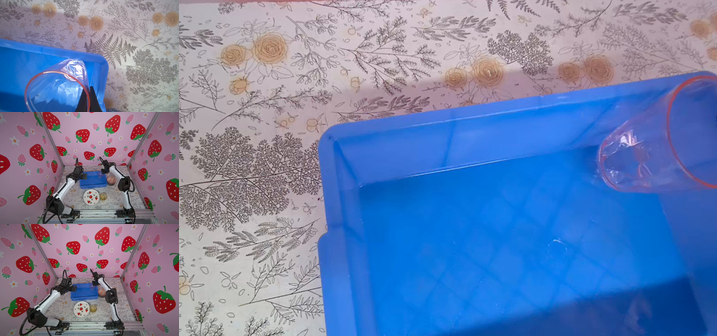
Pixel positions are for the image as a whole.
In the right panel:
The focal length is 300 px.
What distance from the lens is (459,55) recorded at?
39.5 cm

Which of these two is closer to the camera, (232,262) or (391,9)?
(232,262)

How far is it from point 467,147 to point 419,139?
0.06 meters

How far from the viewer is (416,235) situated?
29.9 cm

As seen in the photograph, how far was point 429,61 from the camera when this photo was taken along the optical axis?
1.267 ft

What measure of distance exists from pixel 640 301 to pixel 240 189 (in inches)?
17.05

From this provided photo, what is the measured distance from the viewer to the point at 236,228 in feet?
0.94

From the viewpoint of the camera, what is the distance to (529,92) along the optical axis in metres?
0.39

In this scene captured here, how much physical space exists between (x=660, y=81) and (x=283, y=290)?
39.6 cm

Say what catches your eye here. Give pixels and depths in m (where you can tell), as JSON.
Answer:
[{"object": "blue plastic bin", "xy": [526, 253], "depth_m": 0.308}, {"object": "pink-tinted clear tumbler", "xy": [666, 147]}]

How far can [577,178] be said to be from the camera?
347mm

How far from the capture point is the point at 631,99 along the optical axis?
0.29 m

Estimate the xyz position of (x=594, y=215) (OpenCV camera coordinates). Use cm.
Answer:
(16.2, 5.1, 33.4)

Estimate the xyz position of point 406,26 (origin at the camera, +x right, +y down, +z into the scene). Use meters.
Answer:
(-0.055, -0.164, 0.400)

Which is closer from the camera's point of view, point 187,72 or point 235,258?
point 235,258

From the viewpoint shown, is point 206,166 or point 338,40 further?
point 338,40

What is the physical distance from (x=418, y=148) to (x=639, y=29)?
374 mm

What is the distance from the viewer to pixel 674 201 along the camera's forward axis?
0.34 meters
